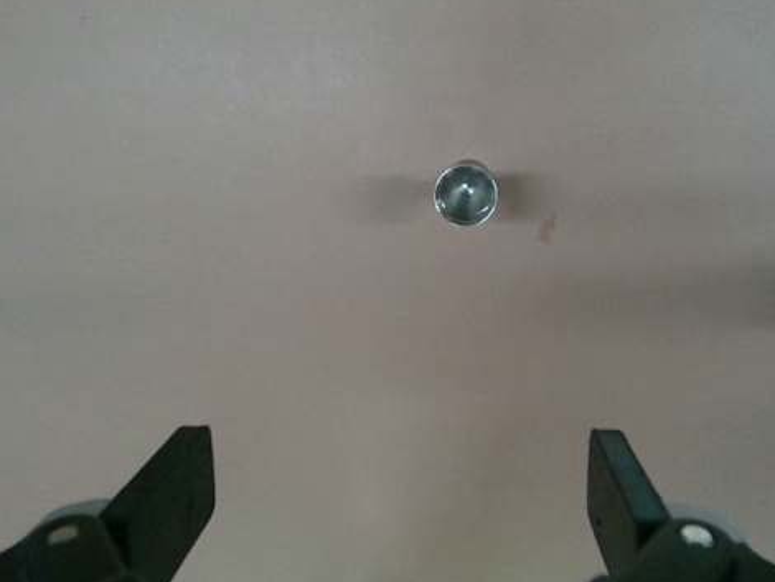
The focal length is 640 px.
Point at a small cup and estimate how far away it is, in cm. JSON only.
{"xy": [465, 190], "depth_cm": 48.0}
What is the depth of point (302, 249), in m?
0.613
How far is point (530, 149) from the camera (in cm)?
58.6
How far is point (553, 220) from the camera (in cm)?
59.6
